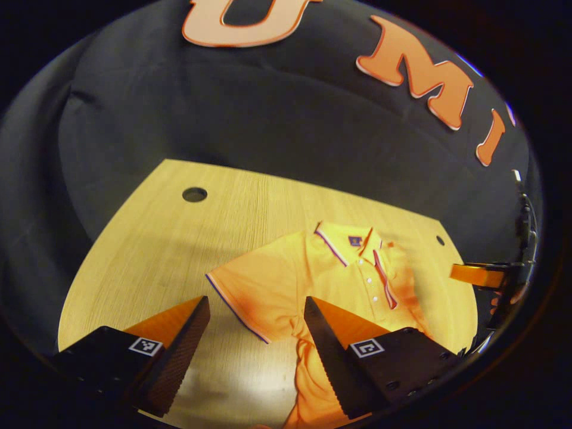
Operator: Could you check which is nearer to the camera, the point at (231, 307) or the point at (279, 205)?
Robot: the point at (231, 307)
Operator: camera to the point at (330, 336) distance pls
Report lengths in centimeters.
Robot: 8.5 centimetres
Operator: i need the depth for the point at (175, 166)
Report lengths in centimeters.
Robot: 46.2 centimetres
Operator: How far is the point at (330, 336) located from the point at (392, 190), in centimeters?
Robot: 61.7 centimetres
